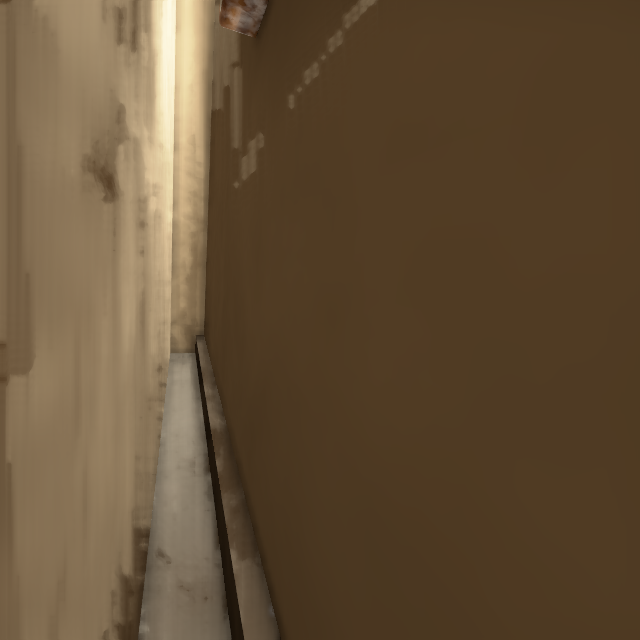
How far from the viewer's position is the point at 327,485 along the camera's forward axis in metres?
0.36

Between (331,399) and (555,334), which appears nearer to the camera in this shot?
(555,334)

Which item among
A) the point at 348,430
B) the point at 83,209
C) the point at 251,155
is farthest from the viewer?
the point at 251,155

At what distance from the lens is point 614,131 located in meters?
0.12

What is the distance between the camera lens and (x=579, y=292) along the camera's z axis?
0.441ft

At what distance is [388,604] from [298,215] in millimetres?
414

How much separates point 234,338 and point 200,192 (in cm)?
144.9

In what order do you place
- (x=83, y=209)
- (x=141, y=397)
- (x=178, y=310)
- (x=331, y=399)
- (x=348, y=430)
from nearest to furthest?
1. (x=83, y=209)
2. (x=348, y=430)
3. (x=331, y=399)
4. (x=141, y=397)
5. (x=178, y=310)

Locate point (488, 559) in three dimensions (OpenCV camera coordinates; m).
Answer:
(0.084, 0.119, 0.171)

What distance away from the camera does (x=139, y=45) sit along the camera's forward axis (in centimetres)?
44.6

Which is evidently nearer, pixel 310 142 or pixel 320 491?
pixel 320 491

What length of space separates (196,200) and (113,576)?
2.06 metres

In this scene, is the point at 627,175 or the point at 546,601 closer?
the point at 627,175

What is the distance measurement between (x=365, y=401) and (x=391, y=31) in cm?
28.8

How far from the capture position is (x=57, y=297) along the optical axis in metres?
0.17

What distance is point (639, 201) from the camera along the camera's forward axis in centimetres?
11.7

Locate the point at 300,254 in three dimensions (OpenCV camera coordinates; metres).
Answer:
(-0.026, -0.086, 0.451)

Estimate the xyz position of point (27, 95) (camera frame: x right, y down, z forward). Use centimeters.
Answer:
(-11.2, -8.6, 13.2)

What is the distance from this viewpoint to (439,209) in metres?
0.21

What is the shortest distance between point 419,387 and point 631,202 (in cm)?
14.0

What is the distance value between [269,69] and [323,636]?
33.35 inches

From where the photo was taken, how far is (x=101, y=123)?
0.25 meters

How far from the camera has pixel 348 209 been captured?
323 mm
